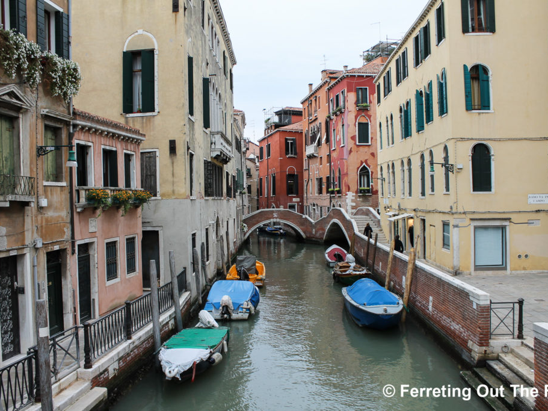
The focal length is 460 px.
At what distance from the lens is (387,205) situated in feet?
62.8

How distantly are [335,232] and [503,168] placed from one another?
14716 mm

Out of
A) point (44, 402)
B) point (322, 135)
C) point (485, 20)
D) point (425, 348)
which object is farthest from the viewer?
point (322, 135)

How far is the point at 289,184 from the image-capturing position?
36.1m

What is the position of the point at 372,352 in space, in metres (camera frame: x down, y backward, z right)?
(2.89, -9.05, 1.94)

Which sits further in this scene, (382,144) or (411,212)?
(382,144)

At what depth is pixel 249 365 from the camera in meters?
8.47

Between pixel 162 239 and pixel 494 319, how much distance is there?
7.54m

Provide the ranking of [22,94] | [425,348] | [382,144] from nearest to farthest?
[22,94], [425,348], [382,144]

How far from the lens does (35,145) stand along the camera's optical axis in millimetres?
6391

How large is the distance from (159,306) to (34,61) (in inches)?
189

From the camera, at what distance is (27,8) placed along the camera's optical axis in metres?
6.21

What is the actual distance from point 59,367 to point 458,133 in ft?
32.2

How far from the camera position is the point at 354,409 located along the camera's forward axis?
671 cm

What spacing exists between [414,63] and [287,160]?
2192 cm

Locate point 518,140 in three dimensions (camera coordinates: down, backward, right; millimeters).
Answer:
(-1586, -11191, 5963)

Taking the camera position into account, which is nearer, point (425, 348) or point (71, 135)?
point (71, 135)

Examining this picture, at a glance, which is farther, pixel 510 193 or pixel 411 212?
pixel 411 212

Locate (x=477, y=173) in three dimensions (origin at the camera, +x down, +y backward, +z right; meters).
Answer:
(-0.80, -11.28, 5.00)

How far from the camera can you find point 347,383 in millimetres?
7637

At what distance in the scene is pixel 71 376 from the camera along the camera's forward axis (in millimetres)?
5628

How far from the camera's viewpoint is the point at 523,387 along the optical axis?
225 inches

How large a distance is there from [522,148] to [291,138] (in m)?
25.8
